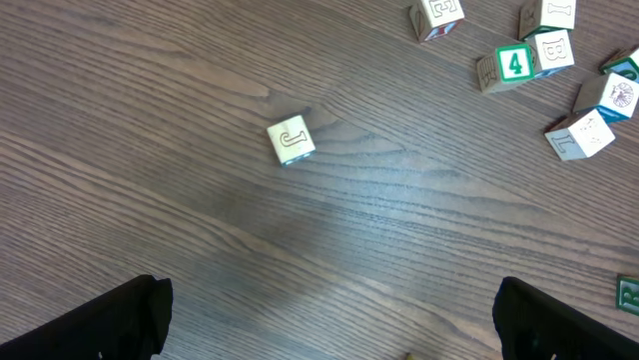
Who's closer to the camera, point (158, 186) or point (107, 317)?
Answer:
point (107, 317)
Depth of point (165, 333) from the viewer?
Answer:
approx. 9.6 cm
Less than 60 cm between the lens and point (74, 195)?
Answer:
yes
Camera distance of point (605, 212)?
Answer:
approx. 29.9 cm
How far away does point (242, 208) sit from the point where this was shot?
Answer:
approx. 28.0 cm
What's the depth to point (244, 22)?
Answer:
approx. 28.8 cm
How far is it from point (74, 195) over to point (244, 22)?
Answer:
approx. 20.9 cm
